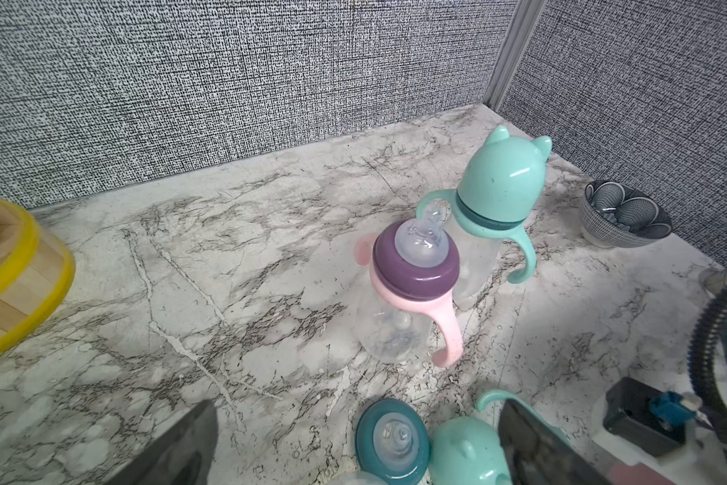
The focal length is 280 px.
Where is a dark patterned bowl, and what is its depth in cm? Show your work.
Position in the image: (646, 222)
Opposite edges: (580, 214), (667, 214)
Apparent size = 667 - 580 = 87 px
True size ≈ 12.0 cm
Depth = focal length · true size / apparent size = 280 · 12.0 / 87 = 38.6 cm
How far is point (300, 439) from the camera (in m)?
0.247
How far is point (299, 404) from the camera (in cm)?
26.4
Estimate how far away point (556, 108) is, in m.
0.614
